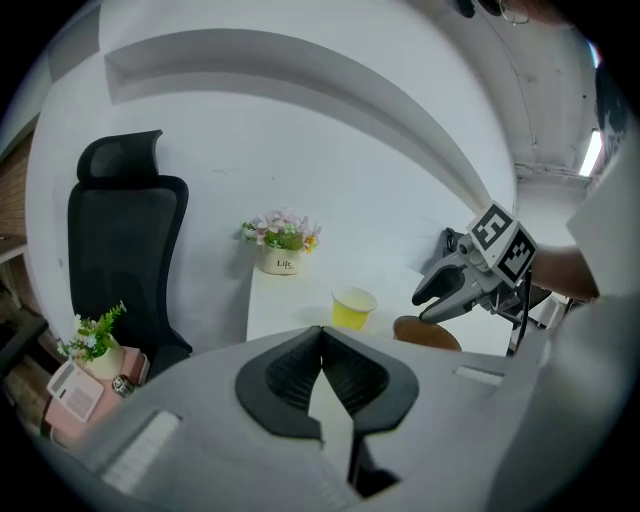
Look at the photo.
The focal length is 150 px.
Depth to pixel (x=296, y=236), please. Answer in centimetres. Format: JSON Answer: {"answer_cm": 40.9}
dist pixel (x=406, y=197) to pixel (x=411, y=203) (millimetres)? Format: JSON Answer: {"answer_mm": 52}
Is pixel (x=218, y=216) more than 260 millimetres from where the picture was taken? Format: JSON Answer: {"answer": true}
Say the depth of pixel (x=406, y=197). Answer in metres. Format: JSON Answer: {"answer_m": 0.653}
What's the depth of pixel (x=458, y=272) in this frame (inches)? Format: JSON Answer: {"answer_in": 7.2}
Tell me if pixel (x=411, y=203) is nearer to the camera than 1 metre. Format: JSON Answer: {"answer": true}
